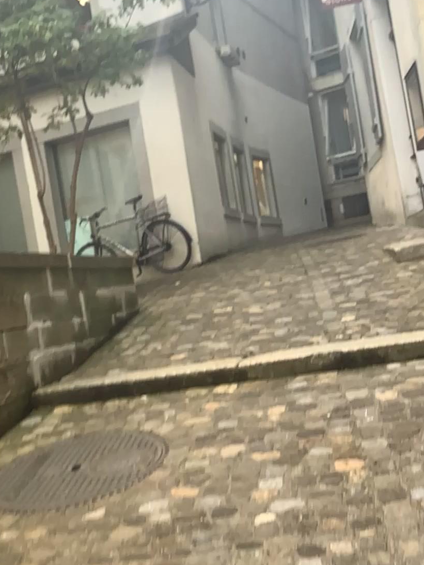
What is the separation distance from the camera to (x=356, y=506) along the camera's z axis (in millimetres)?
2514

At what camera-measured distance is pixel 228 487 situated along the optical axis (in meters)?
2.79

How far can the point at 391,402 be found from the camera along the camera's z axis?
330cm

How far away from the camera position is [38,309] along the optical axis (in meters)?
4.40

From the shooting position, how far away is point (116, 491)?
291 centimetres

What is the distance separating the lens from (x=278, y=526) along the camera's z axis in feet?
8.15

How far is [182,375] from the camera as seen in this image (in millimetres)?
4105

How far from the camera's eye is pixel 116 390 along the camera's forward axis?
13.5ft

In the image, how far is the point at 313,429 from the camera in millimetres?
3175
